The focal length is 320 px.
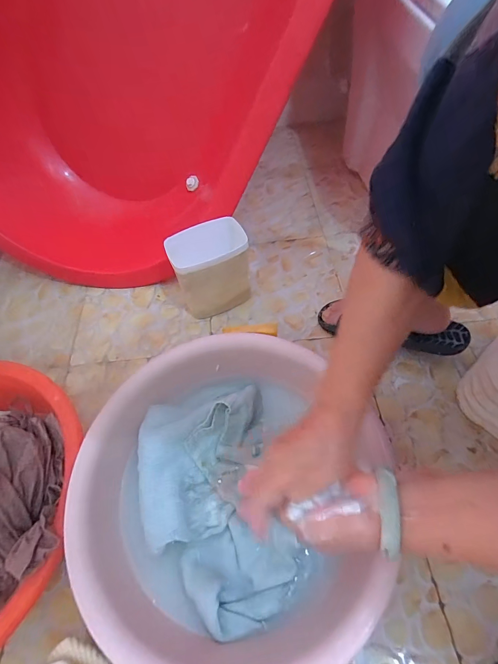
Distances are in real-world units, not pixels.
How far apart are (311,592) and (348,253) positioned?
658mm

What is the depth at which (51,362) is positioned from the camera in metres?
0.65

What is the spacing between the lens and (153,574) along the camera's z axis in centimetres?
41.1

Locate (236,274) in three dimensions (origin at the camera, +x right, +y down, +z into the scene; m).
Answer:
(-0.024, -0.114, 0.636)

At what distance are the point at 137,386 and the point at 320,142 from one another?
0.99 m

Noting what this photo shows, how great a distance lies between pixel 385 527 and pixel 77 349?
0.63 m

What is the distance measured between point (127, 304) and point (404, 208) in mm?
625

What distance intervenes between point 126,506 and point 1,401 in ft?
0.90

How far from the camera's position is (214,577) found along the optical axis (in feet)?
1.30

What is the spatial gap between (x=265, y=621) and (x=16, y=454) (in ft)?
1.22

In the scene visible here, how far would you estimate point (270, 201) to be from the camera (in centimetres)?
88.5

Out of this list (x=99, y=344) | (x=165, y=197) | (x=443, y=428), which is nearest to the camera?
(x=443, y=428)

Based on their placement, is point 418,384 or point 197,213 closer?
point 418,384

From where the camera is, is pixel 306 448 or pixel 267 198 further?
pixel 267 198

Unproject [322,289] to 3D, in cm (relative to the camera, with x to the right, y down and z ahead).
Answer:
(16.5, -9.5, 72.7)

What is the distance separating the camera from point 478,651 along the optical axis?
1.334 feet

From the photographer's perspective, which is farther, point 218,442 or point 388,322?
point 218,442

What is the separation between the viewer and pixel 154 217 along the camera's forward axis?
0.87 metres

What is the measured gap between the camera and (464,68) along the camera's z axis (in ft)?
0.66

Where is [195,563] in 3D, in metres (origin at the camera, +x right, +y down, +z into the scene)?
(-0.068, 0.294, 0.411)

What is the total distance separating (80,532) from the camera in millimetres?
391

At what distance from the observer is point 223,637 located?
1.208 feet

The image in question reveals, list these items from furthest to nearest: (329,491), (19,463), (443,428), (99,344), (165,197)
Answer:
(165,197), (99,344), (443,428), (19,463), (329,491)
